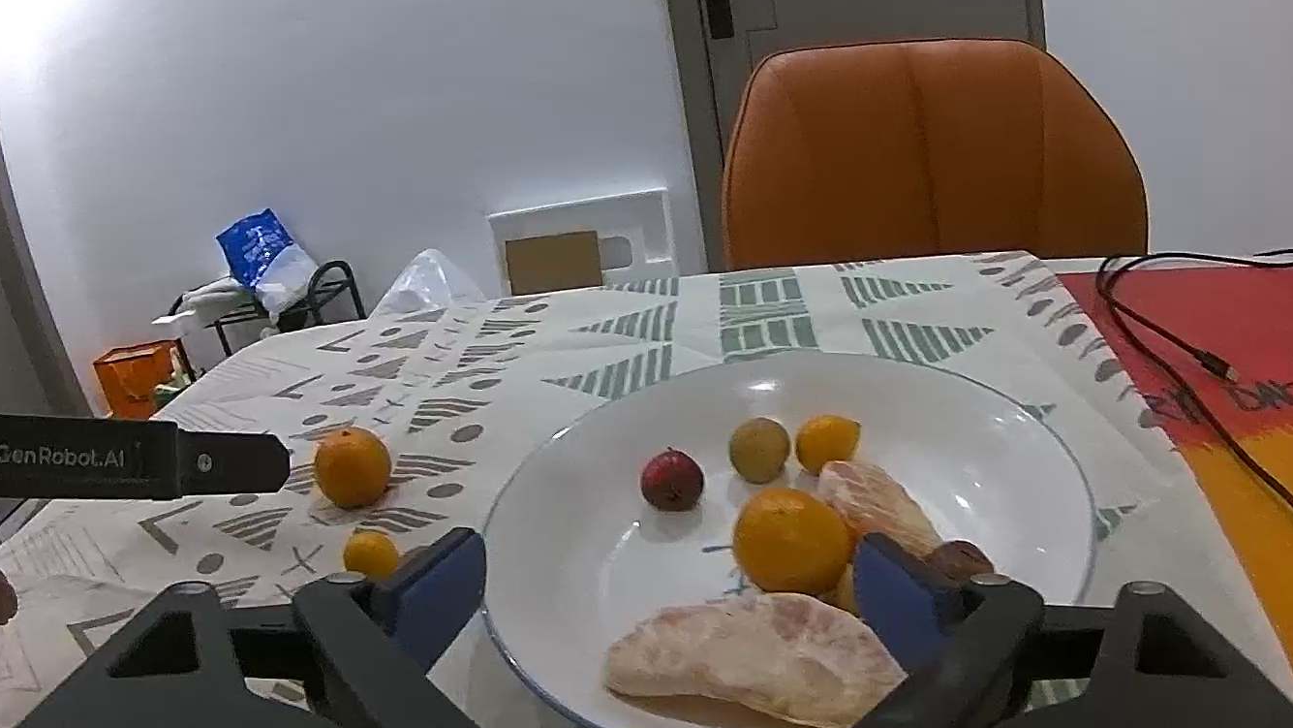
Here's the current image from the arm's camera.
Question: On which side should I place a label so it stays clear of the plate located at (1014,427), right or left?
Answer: Left

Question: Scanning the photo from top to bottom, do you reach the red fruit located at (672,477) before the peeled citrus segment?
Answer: Yes

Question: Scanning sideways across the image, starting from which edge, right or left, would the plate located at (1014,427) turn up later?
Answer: Left

